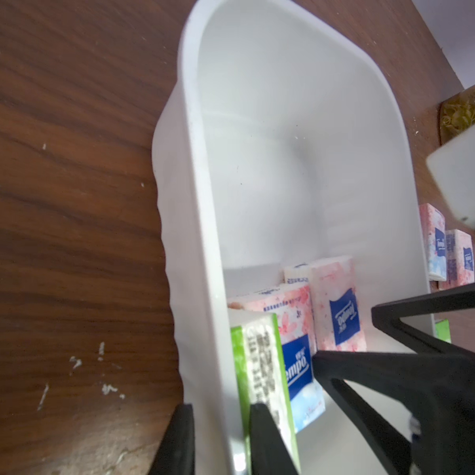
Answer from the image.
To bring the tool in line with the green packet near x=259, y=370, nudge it right.
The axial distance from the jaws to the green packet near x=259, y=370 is 1cm.
